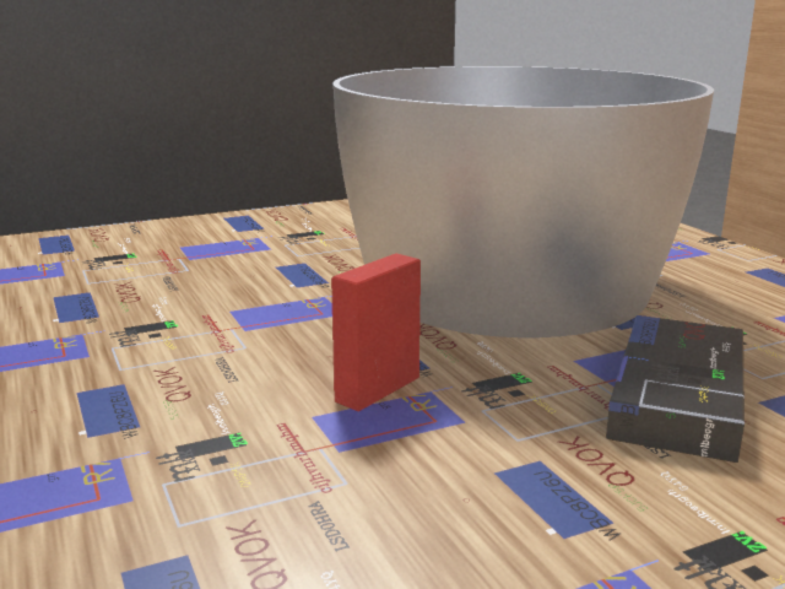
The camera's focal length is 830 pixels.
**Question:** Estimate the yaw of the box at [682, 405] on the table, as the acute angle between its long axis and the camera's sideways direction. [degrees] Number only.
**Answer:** 69

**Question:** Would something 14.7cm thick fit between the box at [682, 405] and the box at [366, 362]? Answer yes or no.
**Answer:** no

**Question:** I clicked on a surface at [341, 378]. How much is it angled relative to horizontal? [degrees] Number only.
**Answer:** 90

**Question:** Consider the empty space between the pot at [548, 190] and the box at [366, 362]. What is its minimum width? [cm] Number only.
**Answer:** 4.9

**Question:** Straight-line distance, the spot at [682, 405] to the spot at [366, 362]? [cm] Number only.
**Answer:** 14.5

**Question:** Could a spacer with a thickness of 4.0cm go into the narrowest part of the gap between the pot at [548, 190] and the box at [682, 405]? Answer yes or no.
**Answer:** no

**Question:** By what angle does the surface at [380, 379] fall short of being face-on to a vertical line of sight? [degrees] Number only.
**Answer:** 90

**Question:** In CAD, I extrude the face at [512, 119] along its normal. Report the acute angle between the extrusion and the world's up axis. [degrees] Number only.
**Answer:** 88

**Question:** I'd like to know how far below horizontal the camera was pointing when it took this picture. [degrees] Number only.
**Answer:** 20

